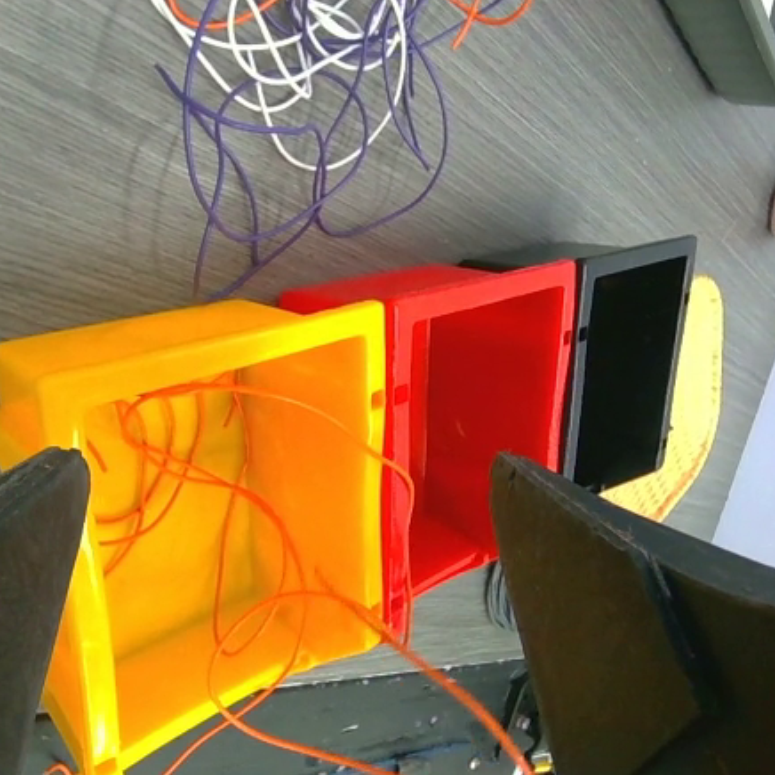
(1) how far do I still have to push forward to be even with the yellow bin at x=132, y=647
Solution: I'd say 2.0 cm.
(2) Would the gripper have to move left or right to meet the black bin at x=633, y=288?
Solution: Right, judging by the image.
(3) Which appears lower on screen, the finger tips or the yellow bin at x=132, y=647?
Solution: The yellow bin at x=132, y=647 is lower in the 2D image.
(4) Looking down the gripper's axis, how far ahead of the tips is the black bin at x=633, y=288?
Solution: Roughly 21.4 cm ahead of the tips.
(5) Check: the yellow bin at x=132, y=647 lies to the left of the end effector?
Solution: Yes.
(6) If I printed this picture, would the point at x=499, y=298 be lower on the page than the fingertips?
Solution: No.
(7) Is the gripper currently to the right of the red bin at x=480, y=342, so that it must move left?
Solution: No.
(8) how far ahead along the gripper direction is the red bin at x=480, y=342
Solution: Still 15.6 cm.
